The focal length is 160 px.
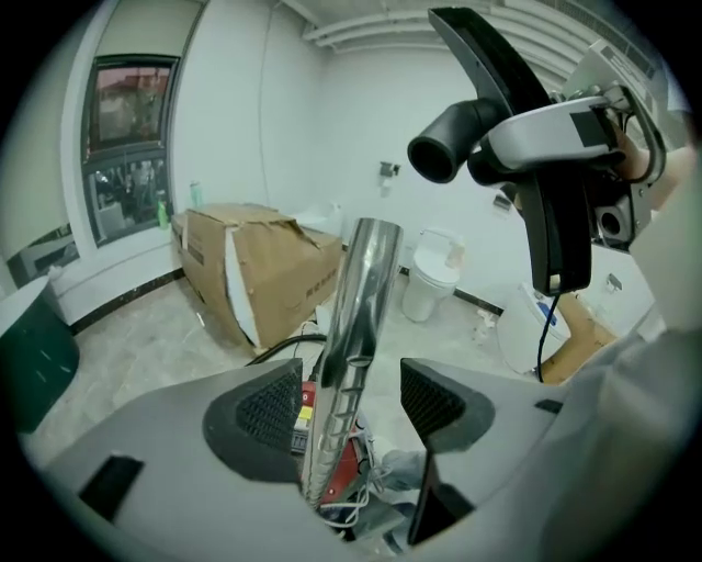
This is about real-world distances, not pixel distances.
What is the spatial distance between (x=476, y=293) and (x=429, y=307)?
870 millimetres

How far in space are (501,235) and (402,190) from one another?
1.065 metres

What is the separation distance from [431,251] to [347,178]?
1.199 metres

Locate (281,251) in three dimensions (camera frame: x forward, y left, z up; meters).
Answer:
(0.643, 0.295, 0.105)

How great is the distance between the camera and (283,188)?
64.02 inches

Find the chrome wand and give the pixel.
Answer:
(353,352)

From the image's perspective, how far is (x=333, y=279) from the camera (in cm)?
120.1

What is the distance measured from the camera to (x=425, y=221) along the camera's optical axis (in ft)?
4.992

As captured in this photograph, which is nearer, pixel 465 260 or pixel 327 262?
pixel 327 262

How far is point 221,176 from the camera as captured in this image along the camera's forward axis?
3.402ft

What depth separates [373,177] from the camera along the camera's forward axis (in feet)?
5.089

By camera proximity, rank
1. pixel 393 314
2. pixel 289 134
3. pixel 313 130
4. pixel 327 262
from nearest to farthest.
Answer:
pixel 327 262 < pixel 393 314 < pixel 289 134 < pixel 313 130

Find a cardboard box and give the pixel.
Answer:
(258, 276)

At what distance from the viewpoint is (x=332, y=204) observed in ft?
5.314

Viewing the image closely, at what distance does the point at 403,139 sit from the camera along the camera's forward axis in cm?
127.8

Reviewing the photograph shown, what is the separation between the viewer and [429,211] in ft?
4.806

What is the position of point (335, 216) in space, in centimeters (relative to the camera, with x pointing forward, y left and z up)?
(160.5, 18.3, 61.1)

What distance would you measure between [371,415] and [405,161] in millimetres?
1928
